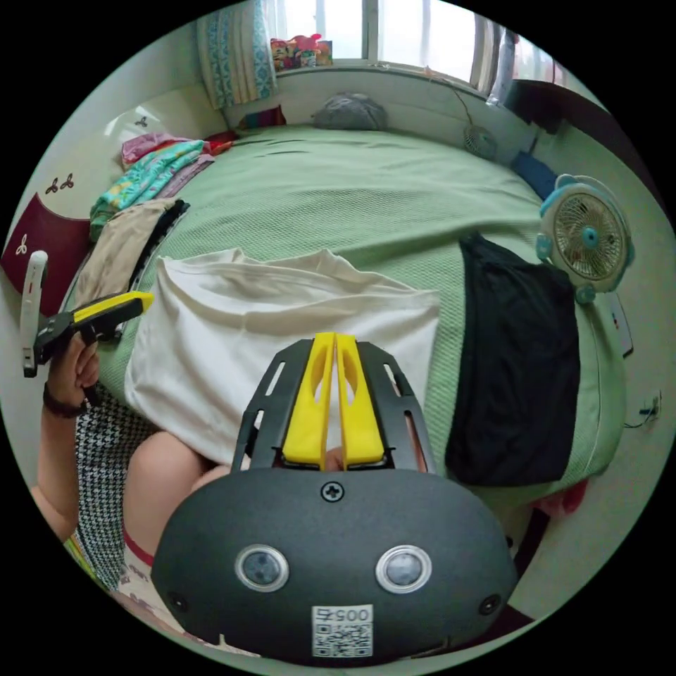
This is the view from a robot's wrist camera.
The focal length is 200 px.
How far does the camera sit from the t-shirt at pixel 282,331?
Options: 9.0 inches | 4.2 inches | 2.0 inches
9.0 inches

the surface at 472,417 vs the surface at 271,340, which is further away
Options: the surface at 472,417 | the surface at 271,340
the surface at 271,340

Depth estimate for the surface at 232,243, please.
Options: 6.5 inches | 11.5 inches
11.5 inches

